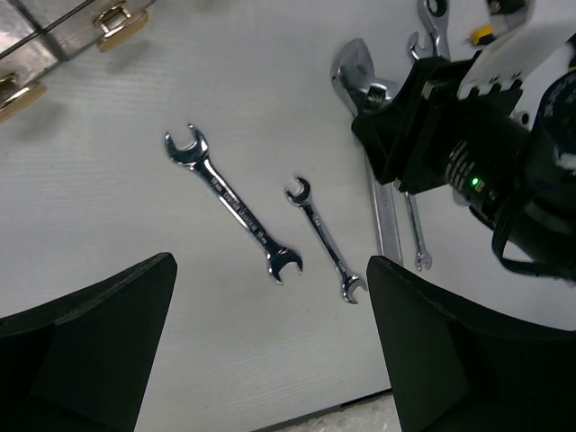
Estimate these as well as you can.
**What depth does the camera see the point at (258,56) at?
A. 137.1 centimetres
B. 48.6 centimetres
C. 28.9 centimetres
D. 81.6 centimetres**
C

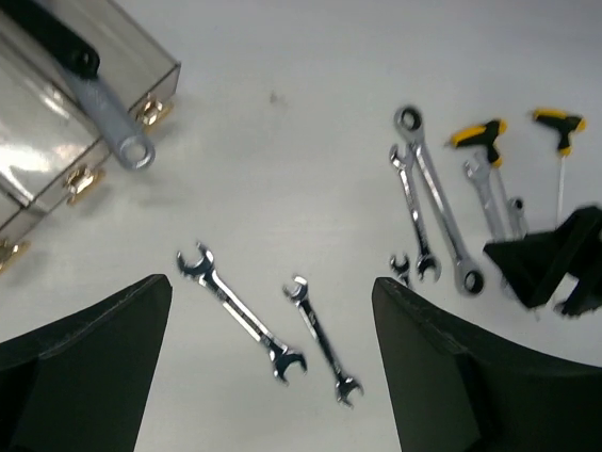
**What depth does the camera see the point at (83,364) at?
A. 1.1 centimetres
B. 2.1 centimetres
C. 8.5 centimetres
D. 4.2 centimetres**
C

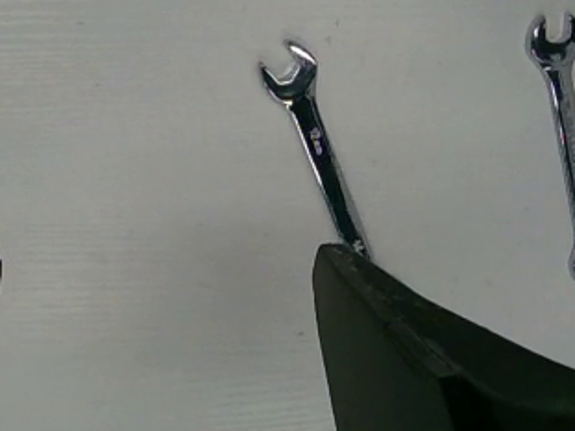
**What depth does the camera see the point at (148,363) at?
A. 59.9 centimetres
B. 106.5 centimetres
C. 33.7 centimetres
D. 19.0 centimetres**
C

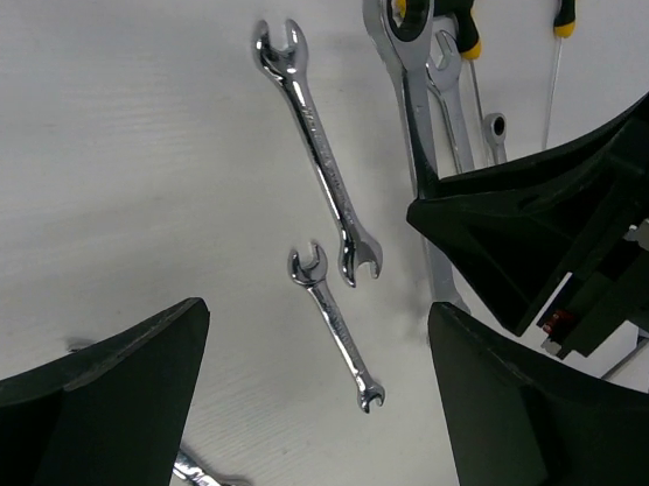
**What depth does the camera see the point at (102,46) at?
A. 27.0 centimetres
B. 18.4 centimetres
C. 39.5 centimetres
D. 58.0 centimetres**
B

